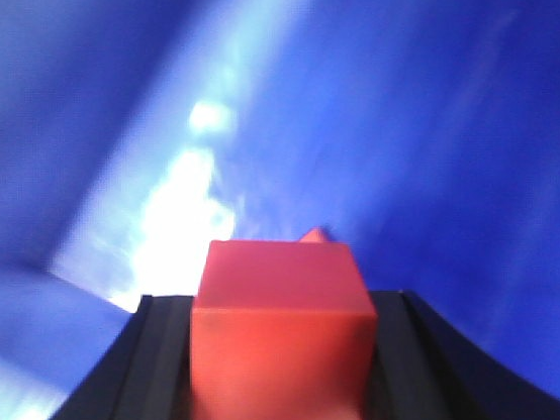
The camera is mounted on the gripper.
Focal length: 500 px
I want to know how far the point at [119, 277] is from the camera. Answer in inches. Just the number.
12.2
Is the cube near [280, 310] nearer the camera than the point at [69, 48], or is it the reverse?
cube near [280, 310]
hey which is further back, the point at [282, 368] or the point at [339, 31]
point at [339, 31]
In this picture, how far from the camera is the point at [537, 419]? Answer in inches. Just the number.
2.7
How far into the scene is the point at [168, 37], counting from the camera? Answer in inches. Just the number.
13.1
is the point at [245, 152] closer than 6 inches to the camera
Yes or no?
No
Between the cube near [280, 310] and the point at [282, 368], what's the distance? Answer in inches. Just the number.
0.5
